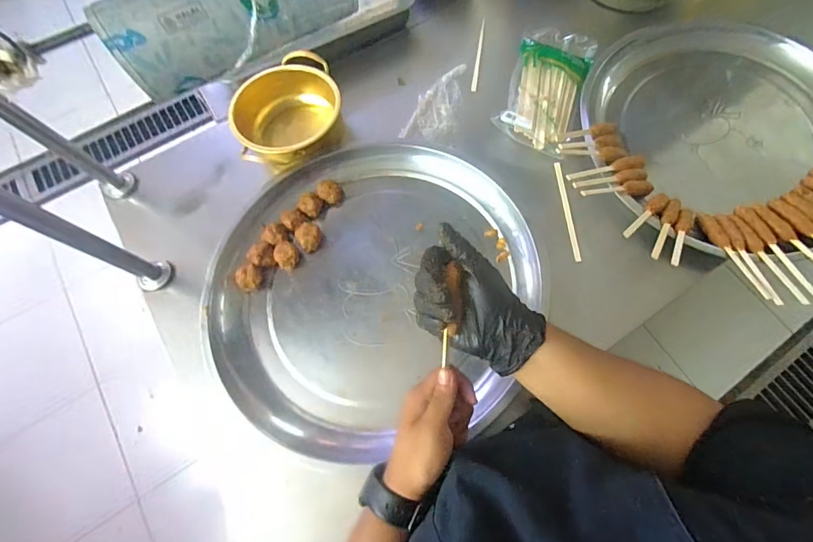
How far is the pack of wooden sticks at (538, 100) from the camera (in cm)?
76.2
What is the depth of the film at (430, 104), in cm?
77.6
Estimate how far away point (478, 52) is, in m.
0.80
